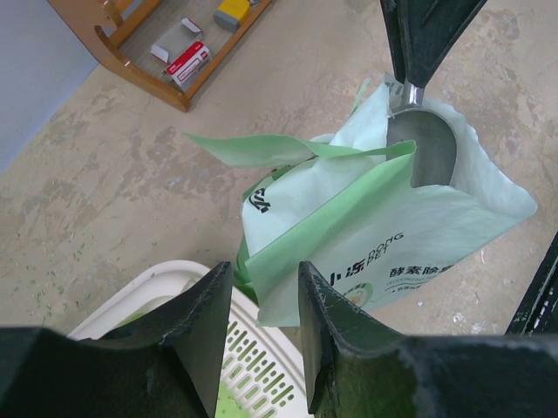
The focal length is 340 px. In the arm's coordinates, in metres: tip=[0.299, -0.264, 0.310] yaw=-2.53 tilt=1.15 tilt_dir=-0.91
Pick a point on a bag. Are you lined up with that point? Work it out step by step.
Bag: pixel (340, 208)
Where the gripper would land if lowered vertically: (268, 273)
Offset right in the image ≈ 0.034 m
Offset up in the image ≈ 0.030 m
Image right, in the arm's axes = (cos(yaw), sin(yaw)) = (cos(-2.53), sin(-2.53)) = (-0.819, -0.574)
Image up, in the arm's axes = (-sin(yaw), cos(yaw)) = (0.574, -0.819)
Move = offset right × image right + offset up × image up = 0.034 × (-0.819, -0.574) + 0.030 × (0.574, -0.819) = (-0.011, -0.044) m
Goal = tip + move = (0.299, -0.264) + (-0.011, -0.044) = (0.288, -0.308) m
Distance to move = √((-0.011)² + (-0.044)²) = 0.045 m
Lined up (within 0.02 m)? 0.045 ≥ 0.02, so no
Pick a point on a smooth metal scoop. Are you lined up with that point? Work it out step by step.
Smooth metal scoop: pixel (415, 124)
Where the gripper would land if lowered vertically: (268, 273)
Offset right in the image ≈ 0.095 m
Offset up in the image ≈ 0.111 m
Image right, in the arm's axes = (cos(yaw), sin(yaw)) = (cos(-2.53), sin(-2.53)) = (-0.819, -0.574)
Image up, in the arm's axes = (-sin(yaw), cos(yaw)) = (0.574, -0.819)
Move = offset right × image right + offset up × image up = 0.095 × (-0.819, -0.574) + 0.111 × (0.574, -0.819) = (-0.014, -0.145) m
Goal = tip + move = (0.299, -0.264) + (-0.014, -0.145) = (0.285, -0.409) m
Distance to move = √((-0.014)² + (-0.145)²) = 0.146 m
Lined up (within 0.02 m)? 0.146 ≥ 0.02, so no
